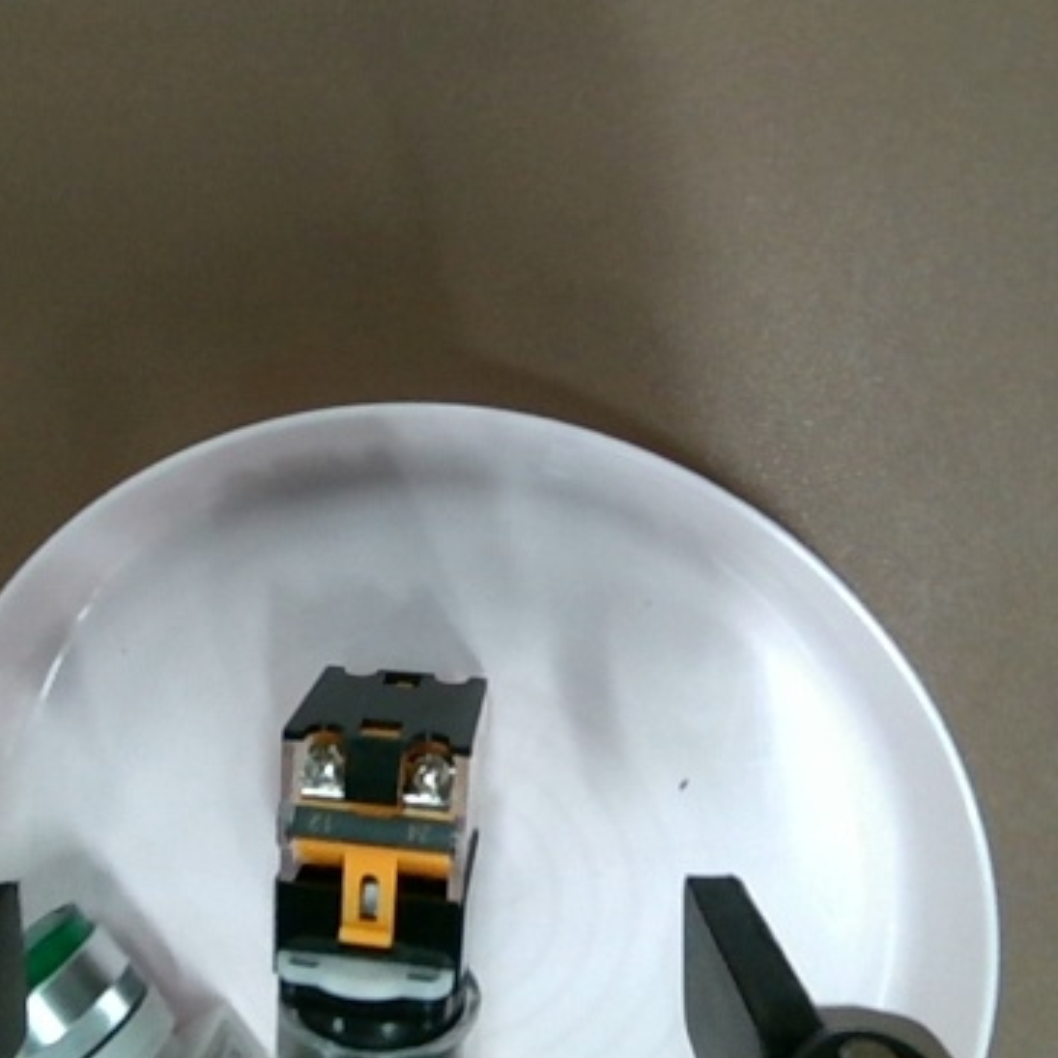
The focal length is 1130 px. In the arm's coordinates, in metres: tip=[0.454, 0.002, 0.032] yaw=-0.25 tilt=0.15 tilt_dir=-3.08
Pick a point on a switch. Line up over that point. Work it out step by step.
Switch: pixel (381, 850)
Going straight down, the gripper lands at: (359, 884)
Offset right in the picture ≈ 0.003 m
Offset up in the picture ≈ 0.005 m
Picture right, in the arm's axes = (cos(yaw), sin(yaw)) = (cos(-0.25), sin(-0.25)) = (0.969, -0.247)
Picture up, in the arm's axes = (-sin(yaw), cos(yaw)) = (0.247, 0.969)
Move = offset right × picture right + offset up × picture up = 0.003 × (0.969, -0.247) + 0.005 × (0.247, 0.969) = (0.004, 0.004) m
Goal = tip + move = (0.454, 0.002) + (0.004, 0.004) = (0.458, 0.006) m
Distance to move = √(0.004² + 0.004²) = 0.006 m
Lined up already (within 0.02 m)? 0.006 < 0.02, so yes
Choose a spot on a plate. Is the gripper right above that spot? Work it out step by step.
Plate: pixel (766, 662)
Going straight down, the gripper lands at: (359, 884)
Offset right in the picture ≈ 0.063 m
Offset up in the picture ≈ 0.027 m
Picture right, in the arm's axes = (cos(yaw), sin(yaw)) = (cos(-0.25), sin(-0.25)) = (0.969, -0.247)
Picture up, in the arm's axes = (-sin(yaw), cos(yaw)) = (0.247, 0.969)
Move = offset right × picture right + offset up × picture up = 0.063 × (0.969, -0.247) + 0.027 × (0.247, 0.969) = (0.068, 0.011) m
Goal = tip + move = (0.454, 0.002) + (0.068, 0.011) = (0.522, 0.013) m
Distance to move = √(0.068² + 0.011²) = 0.069 m
Lined up (within 0.02 m)? 0.069 ≥ 0.02, so no
